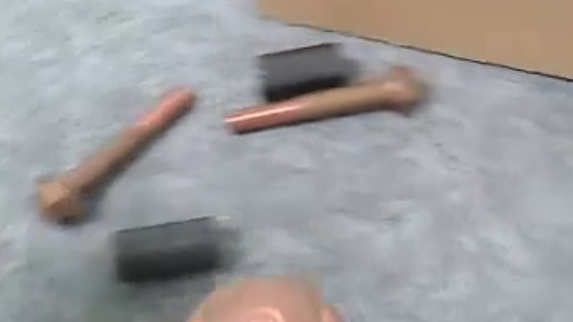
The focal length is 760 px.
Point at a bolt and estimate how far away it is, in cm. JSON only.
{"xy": [400, 91], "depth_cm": 29.0}
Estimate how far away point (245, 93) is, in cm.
30.9
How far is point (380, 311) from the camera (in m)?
0.253
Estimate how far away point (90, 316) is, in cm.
25.7
